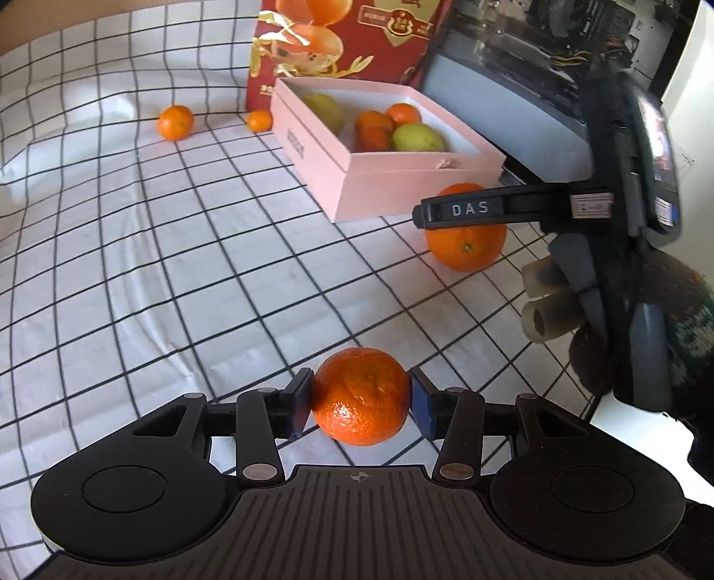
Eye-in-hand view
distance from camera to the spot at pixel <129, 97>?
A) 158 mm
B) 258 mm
B
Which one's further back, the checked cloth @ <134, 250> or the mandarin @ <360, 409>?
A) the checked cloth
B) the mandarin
A
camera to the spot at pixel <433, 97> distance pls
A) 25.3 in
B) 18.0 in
B
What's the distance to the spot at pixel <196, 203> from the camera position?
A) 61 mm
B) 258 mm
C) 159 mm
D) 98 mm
B
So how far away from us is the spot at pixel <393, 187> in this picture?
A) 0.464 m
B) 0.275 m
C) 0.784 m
B
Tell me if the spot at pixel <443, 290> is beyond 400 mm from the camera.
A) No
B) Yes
A
